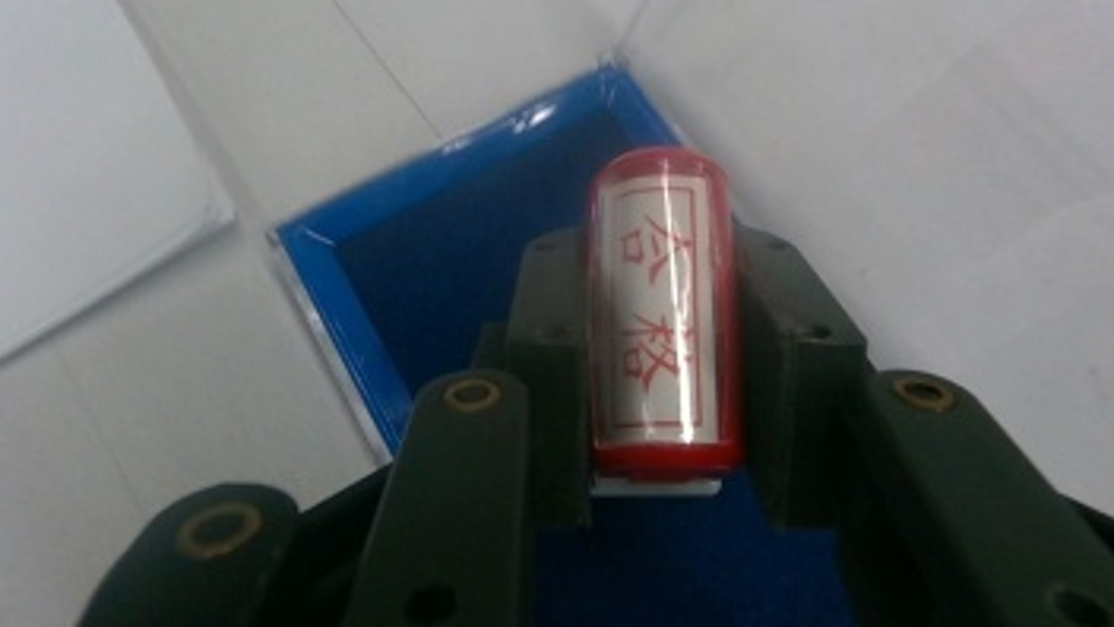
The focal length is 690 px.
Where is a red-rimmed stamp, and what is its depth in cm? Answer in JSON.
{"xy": [653, 321], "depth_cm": 8.8}
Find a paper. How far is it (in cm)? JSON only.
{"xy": [52, 137], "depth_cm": 15.5}
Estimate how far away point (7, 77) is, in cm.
16.1
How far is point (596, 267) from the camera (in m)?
0.094
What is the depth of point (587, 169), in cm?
14.9
